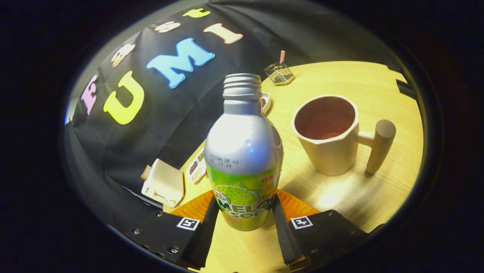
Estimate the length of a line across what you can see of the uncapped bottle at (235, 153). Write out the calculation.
Actual span: about 5.6 cm
Edges: (205, 160), (282, 143)
Span in the image = sqrt((282 - 205)^2 + (160 - 143)^2) = 79 px
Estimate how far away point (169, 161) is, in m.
0.636
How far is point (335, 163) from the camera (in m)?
0.120
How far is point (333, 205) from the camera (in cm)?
12.0
